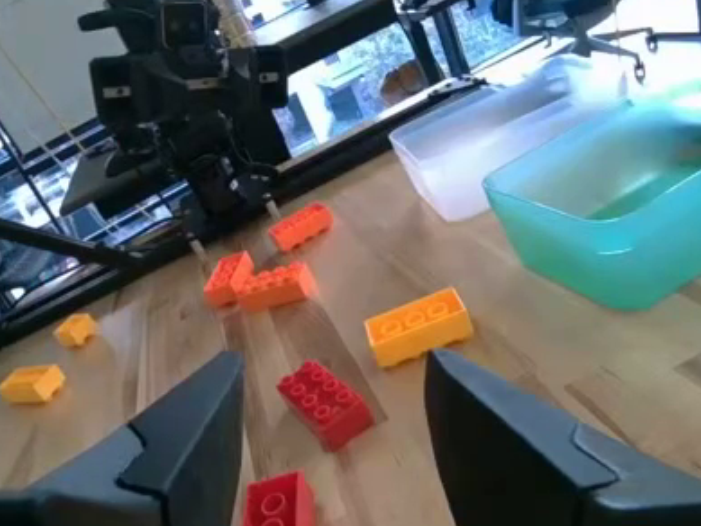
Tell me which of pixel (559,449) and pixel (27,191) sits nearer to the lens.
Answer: pixel (559,449)
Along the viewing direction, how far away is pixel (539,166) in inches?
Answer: 17.3
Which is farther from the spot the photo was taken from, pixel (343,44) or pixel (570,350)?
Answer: pixel (343,44)
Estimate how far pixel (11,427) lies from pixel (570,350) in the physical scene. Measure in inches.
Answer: 19.0
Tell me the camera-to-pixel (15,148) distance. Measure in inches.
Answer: 123.3
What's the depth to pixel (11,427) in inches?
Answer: 20.2
